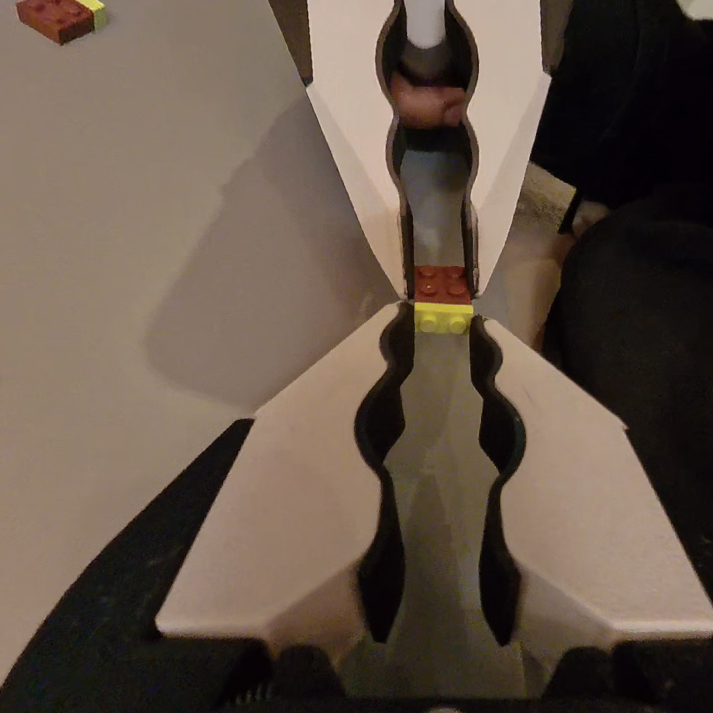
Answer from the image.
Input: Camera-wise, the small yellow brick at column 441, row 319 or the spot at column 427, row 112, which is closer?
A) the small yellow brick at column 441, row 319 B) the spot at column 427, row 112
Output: A)
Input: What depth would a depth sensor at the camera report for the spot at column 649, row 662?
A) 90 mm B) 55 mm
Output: B)
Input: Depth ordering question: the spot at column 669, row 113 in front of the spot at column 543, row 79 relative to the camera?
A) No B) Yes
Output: A)
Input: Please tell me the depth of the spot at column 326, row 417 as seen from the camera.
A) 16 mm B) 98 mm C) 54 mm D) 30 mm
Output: B)
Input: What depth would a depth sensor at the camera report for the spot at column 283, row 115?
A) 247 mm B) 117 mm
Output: A)
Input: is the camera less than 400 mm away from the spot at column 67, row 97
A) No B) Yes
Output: B)
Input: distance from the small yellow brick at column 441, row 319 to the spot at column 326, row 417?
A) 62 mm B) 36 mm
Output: A)
